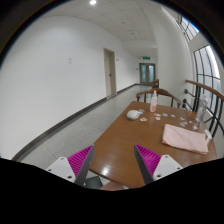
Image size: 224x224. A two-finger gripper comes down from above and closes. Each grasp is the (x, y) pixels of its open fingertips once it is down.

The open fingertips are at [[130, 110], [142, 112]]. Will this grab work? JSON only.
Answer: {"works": false, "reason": "misses"}

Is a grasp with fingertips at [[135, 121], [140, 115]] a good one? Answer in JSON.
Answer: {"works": false, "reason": "misses"}

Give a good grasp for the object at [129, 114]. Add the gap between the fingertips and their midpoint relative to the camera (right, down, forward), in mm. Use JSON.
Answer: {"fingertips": [[125, 116], [138, 119]], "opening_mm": 83, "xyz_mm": [115, 34, 513]}

